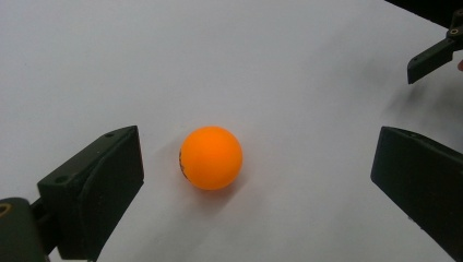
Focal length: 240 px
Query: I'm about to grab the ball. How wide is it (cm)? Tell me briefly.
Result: Width-wise, the ball comes in at 3.9 cm.
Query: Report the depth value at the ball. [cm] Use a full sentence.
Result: As far as I can tell, the ball is 13.9 cm from the camera.
